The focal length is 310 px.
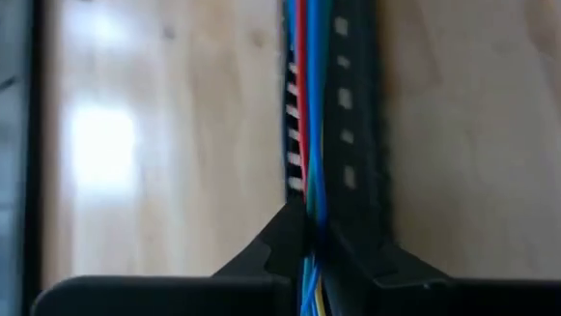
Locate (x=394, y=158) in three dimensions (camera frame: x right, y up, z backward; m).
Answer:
(0.068, 0.000, -0.186)

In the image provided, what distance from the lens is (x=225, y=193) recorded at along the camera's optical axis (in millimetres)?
240

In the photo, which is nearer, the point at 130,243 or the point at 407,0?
the point at 407,0

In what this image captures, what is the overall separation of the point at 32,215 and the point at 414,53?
411mm

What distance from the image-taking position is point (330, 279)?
83 millimetres

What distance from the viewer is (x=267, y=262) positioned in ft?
0.205

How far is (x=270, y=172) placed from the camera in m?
0.223

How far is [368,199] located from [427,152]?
0.147 feet

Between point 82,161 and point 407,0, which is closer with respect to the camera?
point 407,0

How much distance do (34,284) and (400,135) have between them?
0.401 meters

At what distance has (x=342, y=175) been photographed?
0.540 feet

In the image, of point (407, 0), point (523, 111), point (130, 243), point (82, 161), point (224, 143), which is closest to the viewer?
point (523, 111)

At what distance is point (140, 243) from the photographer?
0.910ft

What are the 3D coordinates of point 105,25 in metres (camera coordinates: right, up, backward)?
(-0.185, 0.140, -0.327)

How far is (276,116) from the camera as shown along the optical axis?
225 mm

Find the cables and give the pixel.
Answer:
(305, 126)

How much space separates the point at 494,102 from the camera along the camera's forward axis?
0.165m

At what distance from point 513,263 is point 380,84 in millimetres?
119
